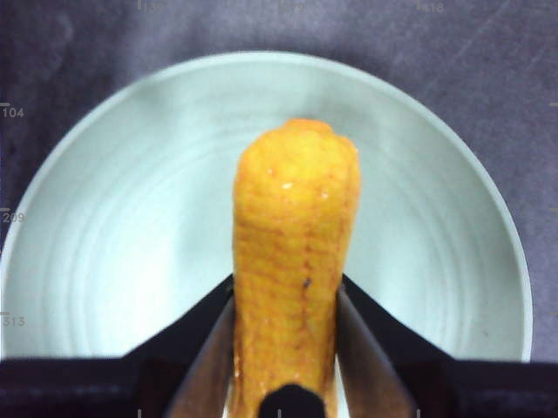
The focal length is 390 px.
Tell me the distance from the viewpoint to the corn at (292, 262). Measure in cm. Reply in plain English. Estimated at 10.0 centimeters.
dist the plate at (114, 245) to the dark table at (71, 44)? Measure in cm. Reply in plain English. approx 8.7 centimeters
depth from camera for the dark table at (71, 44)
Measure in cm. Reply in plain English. Depth: 16.8 centimeters.
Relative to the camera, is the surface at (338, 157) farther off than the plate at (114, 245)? No
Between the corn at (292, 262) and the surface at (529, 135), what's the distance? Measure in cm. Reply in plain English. That's roughly 13.5 centimeters.
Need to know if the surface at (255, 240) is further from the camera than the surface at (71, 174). No
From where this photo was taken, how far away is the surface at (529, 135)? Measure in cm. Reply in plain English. It's about 17.2 centimeters away.
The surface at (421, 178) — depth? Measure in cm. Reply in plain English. That's 16.2 centimeters.
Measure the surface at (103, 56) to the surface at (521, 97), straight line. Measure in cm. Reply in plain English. Around 18.1 centimeters.
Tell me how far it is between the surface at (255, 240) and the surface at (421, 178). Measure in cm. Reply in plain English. About 9.0 centimeters, straight-line.
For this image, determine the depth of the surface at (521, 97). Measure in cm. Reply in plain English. That's 17.2 centimeters.
